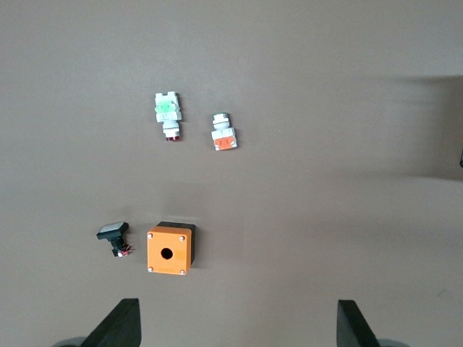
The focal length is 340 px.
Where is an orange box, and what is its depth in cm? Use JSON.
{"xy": [171, 240], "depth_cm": 59.4}
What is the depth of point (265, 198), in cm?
62.8
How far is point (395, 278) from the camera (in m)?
0.645
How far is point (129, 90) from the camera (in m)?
0.602
